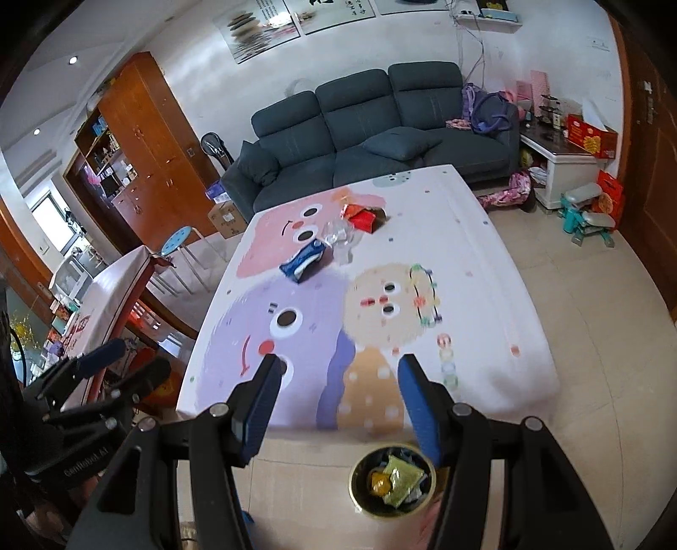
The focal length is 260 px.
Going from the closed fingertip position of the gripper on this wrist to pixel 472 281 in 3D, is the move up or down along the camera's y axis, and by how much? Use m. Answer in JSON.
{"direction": "up", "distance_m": 0.052}

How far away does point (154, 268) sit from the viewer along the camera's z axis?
1081 millimetres

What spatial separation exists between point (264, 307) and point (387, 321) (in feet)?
0.836

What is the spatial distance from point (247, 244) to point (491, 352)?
26.11 inches

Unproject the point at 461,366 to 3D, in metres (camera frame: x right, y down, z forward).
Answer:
(0.163, 0.100, 0.309)

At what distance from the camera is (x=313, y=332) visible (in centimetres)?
43.0

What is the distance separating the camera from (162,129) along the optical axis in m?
1.600

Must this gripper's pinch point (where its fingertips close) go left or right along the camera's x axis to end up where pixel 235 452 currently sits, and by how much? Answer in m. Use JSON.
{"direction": "left", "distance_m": 0.033}

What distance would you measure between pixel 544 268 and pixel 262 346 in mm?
1360

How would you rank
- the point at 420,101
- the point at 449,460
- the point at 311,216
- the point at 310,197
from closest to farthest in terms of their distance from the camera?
the point at 449,460
the point at 311,216
the point at 310,197
the point at 420,101

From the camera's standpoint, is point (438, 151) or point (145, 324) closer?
point (438, 151)

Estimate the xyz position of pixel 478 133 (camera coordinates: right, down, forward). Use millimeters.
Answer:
(938, -1065, 1320)

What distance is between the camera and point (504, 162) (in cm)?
126.9

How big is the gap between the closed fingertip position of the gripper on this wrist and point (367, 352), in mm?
253

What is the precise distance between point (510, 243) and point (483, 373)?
1260 mm

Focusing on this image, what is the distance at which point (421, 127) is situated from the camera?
1.614 meters

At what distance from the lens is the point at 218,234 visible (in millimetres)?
2494

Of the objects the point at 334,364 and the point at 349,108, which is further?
the point at 349,108

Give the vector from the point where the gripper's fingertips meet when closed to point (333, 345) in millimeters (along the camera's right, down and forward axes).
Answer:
(-11, 48, 272)

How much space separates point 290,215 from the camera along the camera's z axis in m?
0.737

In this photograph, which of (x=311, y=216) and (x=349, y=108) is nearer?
(x=311, y=216)

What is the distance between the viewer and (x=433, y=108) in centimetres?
150.7

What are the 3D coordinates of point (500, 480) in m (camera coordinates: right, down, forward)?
(0.558, 0.655, 0.582)

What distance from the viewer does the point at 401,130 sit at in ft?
4.431

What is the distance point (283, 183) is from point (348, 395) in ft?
5.563

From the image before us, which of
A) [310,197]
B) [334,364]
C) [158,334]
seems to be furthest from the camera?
[158,334]

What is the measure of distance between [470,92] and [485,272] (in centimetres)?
191.3
